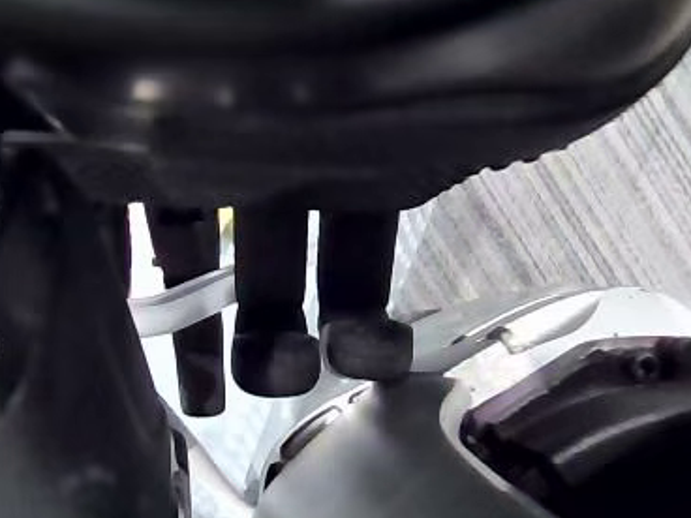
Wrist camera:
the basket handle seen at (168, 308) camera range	4.9 in
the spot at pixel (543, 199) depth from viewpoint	25.9 in
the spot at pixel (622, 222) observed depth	25.8 in
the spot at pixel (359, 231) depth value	4.9 in
